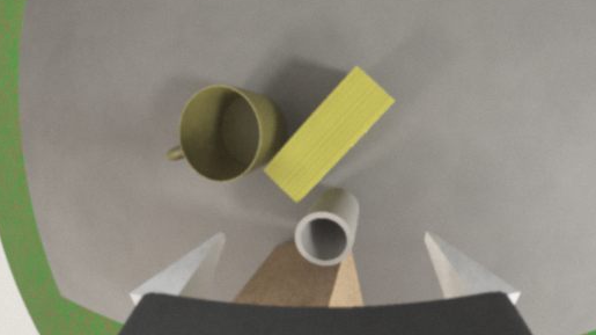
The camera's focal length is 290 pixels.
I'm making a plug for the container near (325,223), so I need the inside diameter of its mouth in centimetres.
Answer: About 3.5 cm
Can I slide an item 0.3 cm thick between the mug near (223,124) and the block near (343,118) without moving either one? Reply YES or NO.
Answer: YES
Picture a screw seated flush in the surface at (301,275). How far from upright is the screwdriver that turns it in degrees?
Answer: About 90°
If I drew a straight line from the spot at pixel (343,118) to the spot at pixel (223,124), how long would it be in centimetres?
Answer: About 13.9 cm
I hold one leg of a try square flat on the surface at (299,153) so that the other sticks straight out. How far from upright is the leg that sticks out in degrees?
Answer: About 0°
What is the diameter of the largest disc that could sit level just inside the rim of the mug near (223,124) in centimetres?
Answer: About 7.4 cm
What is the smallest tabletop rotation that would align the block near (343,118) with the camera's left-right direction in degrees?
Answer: About 48°
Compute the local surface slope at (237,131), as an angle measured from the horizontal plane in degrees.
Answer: About 0°
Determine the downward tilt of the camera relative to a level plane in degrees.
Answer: About 72°
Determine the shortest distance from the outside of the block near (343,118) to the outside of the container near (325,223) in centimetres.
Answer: About 1.1 cm
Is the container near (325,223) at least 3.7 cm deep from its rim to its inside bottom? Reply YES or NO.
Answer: YES
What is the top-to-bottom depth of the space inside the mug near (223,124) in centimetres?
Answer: About 6.8 cm
